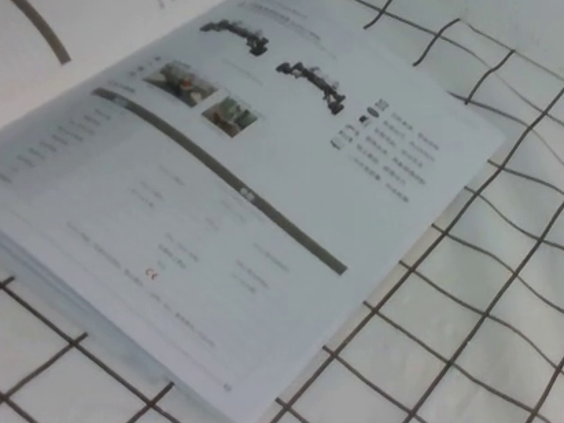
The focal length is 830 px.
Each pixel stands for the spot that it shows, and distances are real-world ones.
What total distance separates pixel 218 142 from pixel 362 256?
0.346ft

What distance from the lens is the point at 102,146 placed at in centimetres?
45.7

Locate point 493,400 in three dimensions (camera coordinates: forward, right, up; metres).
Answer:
(0.405, 0.105, -0.094)

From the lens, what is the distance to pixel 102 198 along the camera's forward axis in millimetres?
432

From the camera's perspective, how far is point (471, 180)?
51.0 centimetres

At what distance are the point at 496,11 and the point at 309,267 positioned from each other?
0.292 meters

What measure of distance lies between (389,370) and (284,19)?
27.5 centimetres

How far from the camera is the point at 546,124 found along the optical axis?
1.855ft

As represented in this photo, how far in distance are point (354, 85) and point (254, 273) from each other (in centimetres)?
17.6

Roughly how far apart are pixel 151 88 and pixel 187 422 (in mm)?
214

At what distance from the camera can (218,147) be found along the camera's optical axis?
0.474 m

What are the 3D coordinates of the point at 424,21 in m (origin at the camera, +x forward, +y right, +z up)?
(0.617, 0.105, 0.140)

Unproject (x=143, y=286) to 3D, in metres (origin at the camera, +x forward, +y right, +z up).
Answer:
(0.399, -0.066, -0.036)

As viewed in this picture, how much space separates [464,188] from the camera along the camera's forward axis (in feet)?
1.653

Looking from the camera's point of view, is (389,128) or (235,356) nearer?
(235,356)

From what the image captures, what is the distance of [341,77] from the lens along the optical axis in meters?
0.545

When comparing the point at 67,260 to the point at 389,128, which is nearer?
the point at 67,260

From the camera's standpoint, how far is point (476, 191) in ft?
1.655

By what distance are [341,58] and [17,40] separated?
0.203 meters

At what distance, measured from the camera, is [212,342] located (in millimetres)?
391
